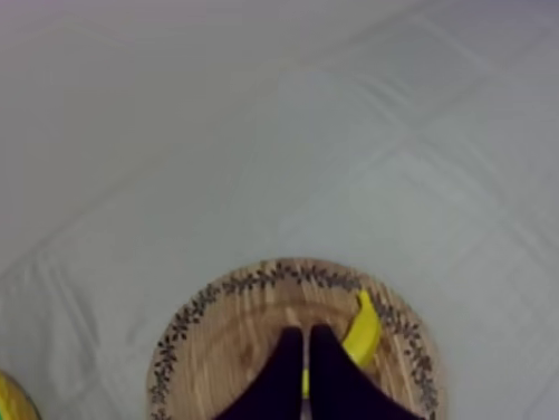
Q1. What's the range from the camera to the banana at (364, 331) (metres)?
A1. 0.453 metres

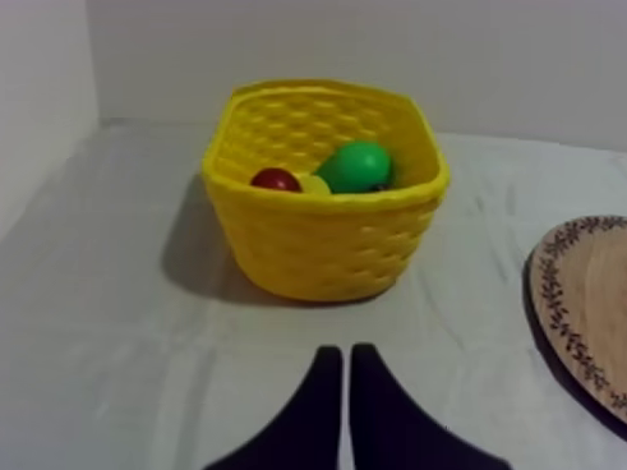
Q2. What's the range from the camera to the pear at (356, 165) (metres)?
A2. 0.457 metres

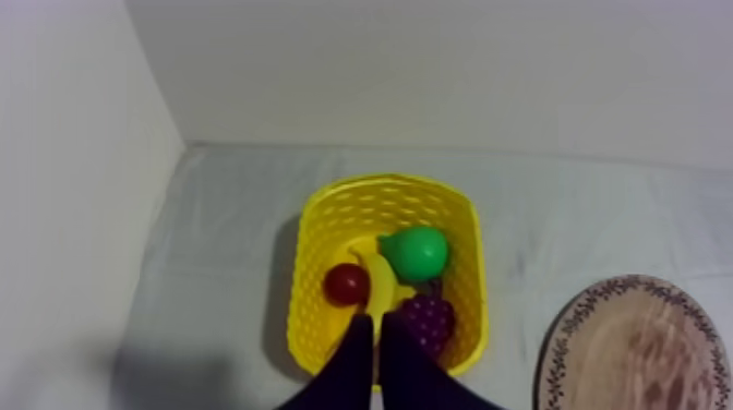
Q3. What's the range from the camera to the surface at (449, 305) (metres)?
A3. 0.450 metres

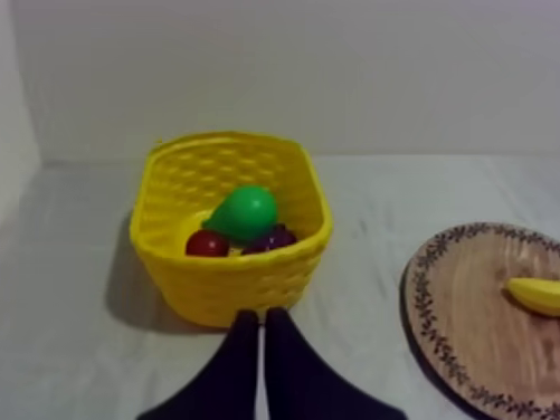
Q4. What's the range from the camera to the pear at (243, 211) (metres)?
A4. 0.484 metres

